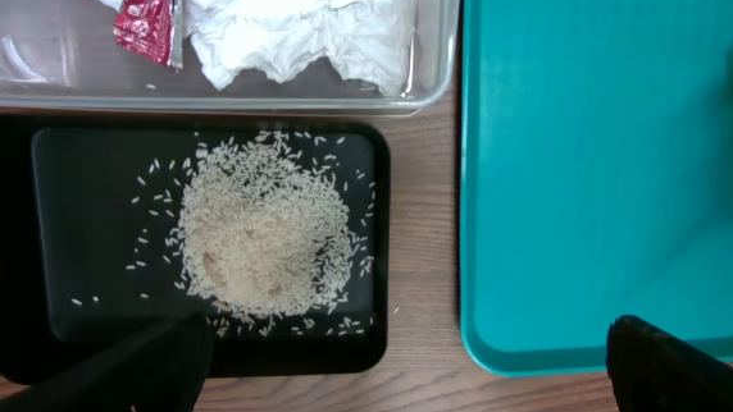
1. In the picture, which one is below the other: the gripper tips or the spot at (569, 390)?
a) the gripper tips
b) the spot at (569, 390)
b
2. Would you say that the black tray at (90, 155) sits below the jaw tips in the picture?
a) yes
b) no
b
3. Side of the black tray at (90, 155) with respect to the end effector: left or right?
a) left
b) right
a
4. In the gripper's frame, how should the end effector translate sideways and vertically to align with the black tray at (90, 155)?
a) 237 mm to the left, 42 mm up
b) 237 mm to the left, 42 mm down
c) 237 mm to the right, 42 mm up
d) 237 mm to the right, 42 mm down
b
